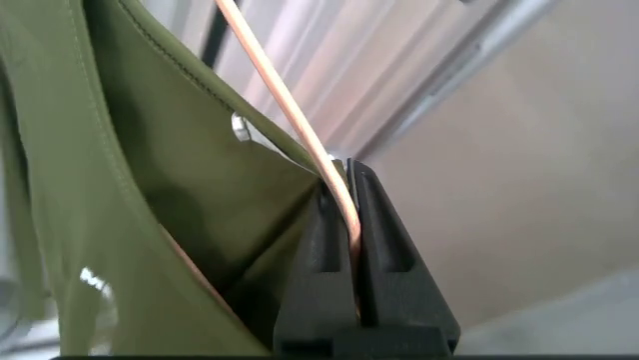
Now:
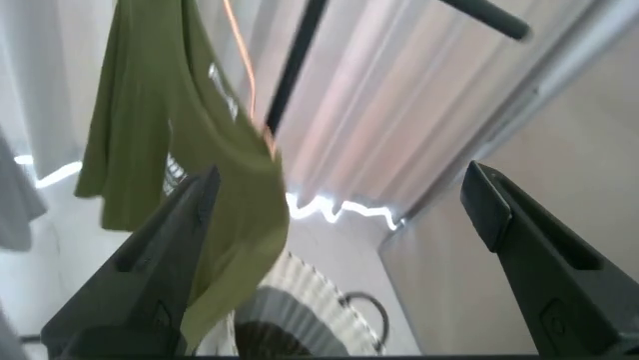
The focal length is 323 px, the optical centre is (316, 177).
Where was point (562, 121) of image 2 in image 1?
[491, 77]
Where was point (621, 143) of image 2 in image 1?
[536, 100]
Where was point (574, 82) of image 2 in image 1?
[504, 40]
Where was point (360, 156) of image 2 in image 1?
[304, 106]
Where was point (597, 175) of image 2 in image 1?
[514, 129]
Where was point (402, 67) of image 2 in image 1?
[347, 14]
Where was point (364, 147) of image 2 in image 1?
[308, 97]
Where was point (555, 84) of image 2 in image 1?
[488, 41]
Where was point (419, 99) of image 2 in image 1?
[363, 49]
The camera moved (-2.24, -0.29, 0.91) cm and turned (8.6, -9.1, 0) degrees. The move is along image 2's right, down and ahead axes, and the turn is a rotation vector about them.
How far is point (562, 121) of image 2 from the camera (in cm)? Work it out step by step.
Match in image 1: (491, 77)
Lens distortion: small
Without the rotation = (491, 77) rotated by (-8.6, 9.1, 0) degrees = (556, 121)
Disparity in x = 556 - 562 = -6 px, too small to triangulate
Depth ~ 104.3 cm
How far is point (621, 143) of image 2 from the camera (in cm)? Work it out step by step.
Match in image 1: (536, 100)
Lens distortion: too large to triangulate
Depth ~ 88.9 cm
